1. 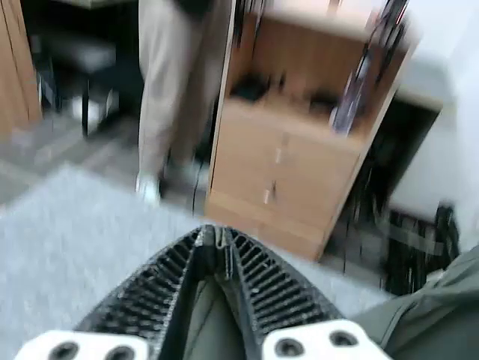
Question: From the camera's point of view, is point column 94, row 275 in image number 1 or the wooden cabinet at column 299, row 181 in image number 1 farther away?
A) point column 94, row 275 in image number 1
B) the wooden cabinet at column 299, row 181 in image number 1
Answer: B

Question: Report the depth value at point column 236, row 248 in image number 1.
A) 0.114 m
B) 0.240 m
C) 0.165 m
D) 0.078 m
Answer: A

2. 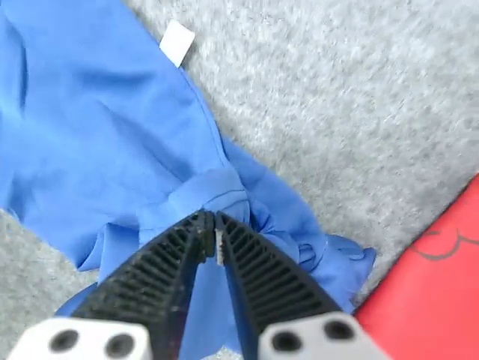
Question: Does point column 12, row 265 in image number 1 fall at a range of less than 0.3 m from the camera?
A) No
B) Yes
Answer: A

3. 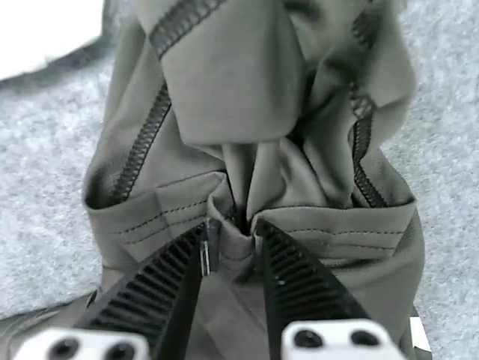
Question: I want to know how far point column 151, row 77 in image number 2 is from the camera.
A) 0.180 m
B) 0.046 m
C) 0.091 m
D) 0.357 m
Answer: A

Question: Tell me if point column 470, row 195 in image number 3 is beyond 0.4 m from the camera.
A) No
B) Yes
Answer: A

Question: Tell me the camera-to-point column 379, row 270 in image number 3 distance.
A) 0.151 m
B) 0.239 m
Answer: A

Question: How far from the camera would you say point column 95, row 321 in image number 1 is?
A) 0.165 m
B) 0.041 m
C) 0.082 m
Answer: C

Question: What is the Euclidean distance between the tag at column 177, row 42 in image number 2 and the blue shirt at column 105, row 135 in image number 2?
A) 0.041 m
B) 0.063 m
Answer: B

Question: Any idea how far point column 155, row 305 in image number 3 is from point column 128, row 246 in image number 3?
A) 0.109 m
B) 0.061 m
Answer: B

